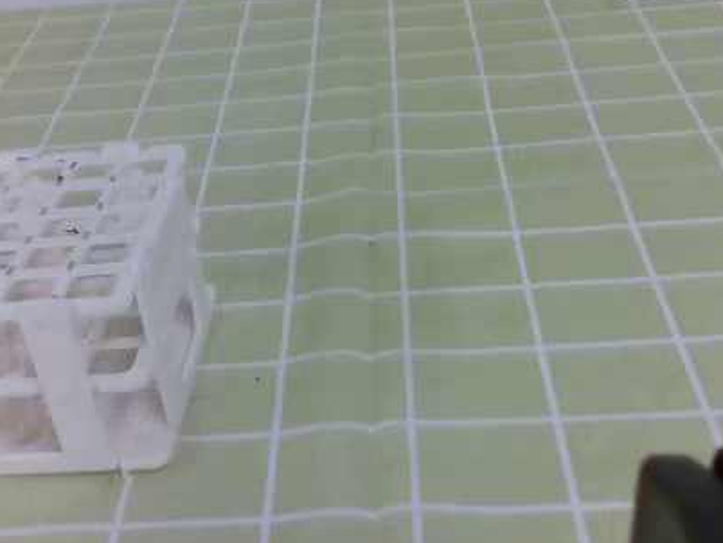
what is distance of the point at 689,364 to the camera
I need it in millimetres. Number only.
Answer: 370
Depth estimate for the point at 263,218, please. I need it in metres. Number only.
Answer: 0.477
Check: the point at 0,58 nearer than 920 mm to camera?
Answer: yes
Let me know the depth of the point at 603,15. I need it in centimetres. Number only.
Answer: 63.3
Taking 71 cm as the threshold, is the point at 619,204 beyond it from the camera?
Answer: no
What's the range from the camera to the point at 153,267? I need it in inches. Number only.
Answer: 13.2
